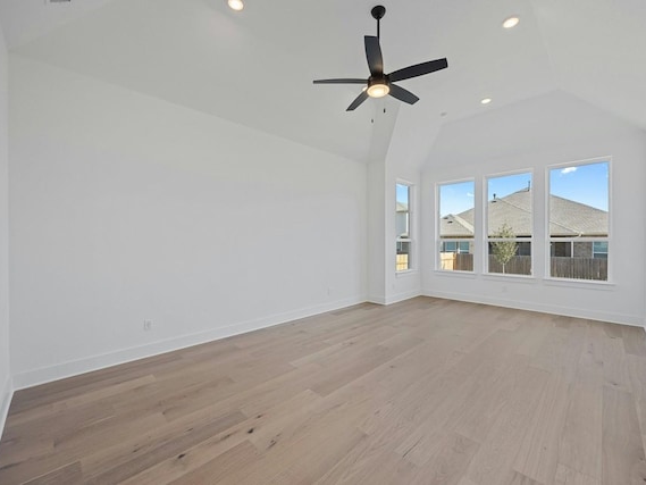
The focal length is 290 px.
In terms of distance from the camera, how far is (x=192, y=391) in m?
2.47

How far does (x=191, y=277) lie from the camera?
3505 mm

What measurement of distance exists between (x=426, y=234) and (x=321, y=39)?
14.7 ft

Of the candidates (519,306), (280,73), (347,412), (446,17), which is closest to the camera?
(347,412)

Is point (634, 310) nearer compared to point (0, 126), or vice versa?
point (0, 126)

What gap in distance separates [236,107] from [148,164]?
125 centimetres

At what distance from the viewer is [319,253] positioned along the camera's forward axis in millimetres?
4936

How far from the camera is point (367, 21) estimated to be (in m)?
2.63

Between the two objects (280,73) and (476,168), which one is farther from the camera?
(476,168)

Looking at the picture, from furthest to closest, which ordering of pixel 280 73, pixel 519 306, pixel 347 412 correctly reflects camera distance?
pixel 519 306 > pixel 280 73 > pixel 347 412

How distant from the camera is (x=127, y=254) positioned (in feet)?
10.1

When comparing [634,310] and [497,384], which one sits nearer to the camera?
[497,384]

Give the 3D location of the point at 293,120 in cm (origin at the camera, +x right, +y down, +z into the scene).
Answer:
(-40, -172, 412)

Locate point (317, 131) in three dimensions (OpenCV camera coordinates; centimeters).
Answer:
(-7, -172, 446)

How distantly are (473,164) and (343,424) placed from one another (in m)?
5.40

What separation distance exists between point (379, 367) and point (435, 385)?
56 cm

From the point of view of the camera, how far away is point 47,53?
2617 millimetres

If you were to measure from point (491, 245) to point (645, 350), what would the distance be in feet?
9.07

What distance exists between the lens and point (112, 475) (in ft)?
5.26

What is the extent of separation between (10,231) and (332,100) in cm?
355

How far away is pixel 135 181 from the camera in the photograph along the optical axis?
315cm

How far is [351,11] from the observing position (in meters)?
2.53

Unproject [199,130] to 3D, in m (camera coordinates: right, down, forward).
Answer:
(-1.49, -1.36, 3.59)
